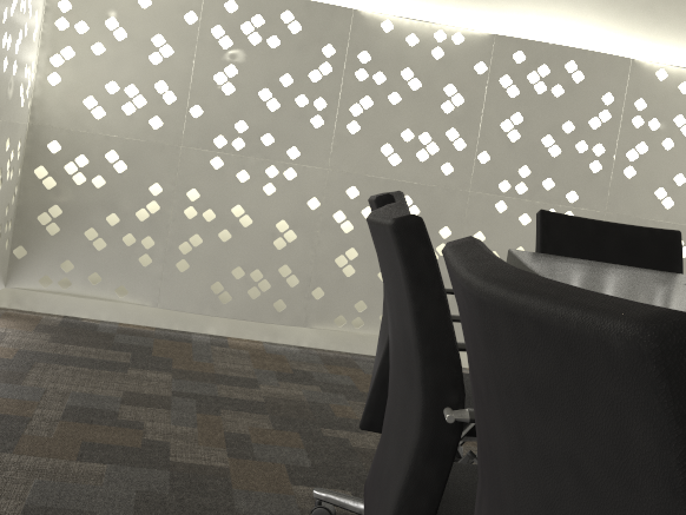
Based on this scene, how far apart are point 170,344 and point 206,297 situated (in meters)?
0.26

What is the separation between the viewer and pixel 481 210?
4341 mm

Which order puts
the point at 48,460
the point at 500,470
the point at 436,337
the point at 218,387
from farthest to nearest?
the point at 218,387
the point at 48,460
the point at 436,337
the point at 500,470

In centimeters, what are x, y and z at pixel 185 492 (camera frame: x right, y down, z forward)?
(-36, 53, 240)

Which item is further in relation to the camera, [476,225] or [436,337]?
[476,225]

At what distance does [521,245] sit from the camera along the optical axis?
4386 millimetres

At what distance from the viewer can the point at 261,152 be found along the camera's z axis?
4185 millimetres

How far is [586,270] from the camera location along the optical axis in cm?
218

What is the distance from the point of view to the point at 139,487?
2385mm

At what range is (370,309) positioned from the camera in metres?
4.33

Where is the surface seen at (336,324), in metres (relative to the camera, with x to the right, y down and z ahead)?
(-0.03, 0.28, 4.44)

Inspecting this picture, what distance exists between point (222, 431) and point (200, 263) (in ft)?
4.38

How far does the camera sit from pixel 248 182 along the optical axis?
165 inches

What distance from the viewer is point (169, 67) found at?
13.3 feet

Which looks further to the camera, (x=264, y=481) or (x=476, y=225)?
(x=476, y=225)

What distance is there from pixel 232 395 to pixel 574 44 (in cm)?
219

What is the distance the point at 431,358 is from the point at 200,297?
3056 mm

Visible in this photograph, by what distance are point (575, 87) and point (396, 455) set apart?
3307 millimetres

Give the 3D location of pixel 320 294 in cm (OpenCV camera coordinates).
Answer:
(-10, 15, 441)

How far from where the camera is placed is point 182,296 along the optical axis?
417 centimetres

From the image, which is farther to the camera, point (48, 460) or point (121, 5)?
point (121, 5)

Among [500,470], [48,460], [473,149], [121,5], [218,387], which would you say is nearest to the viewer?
[500,470]

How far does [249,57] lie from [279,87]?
17cm
